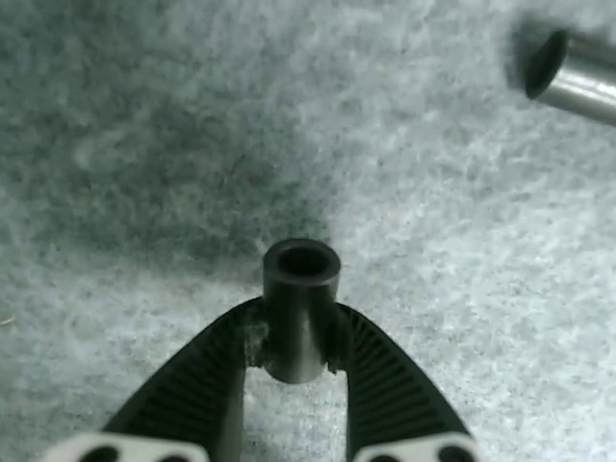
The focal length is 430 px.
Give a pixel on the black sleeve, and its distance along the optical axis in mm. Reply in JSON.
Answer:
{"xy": [300, 294], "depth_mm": 98}

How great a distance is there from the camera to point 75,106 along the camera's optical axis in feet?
0.42

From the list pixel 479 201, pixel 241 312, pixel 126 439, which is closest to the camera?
pixel 126 439

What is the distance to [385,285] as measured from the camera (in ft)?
0.46

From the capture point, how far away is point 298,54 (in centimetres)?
12.3

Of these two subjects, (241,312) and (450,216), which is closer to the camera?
(241,312)

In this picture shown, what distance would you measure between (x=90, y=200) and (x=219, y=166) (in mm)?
42

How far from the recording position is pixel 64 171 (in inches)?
5.19

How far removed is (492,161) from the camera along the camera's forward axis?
129mm

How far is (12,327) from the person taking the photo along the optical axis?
0.15 metres

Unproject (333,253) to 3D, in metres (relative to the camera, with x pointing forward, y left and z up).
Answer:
(0.108, -0.004, -0.006)

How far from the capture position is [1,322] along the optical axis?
0.14m

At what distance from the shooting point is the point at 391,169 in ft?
0.43

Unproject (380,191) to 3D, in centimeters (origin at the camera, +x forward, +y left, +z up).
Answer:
(13.3, -1.9, 1.2)

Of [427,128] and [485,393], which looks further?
[485,393]

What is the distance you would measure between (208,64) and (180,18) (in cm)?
1.4

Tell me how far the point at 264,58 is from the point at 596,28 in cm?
9.3

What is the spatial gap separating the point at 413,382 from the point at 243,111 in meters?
0.09
